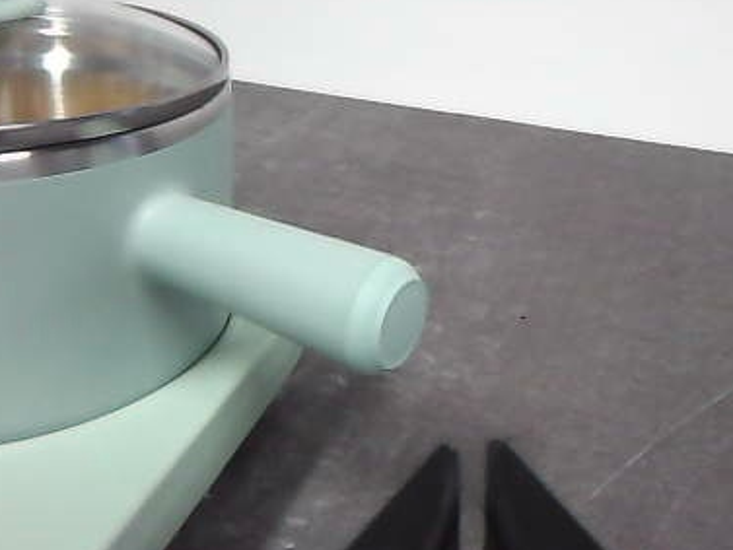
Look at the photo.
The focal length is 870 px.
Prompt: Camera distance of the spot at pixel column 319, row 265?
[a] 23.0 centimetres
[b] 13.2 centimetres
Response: a

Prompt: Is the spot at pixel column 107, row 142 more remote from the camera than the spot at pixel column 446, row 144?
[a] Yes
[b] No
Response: b

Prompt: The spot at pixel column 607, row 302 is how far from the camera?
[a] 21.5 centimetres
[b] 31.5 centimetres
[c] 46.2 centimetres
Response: c

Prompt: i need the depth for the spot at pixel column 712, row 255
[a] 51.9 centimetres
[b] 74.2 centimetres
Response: a

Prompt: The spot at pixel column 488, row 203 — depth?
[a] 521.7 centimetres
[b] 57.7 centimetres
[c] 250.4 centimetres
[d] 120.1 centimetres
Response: b

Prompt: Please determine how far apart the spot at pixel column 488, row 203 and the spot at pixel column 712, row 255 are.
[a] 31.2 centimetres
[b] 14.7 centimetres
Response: b

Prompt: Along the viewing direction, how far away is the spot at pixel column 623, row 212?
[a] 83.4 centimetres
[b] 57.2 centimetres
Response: b

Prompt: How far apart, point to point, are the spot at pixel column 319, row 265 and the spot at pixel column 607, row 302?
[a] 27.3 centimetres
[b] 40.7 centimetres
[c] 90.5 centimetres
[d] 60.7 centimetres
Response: a

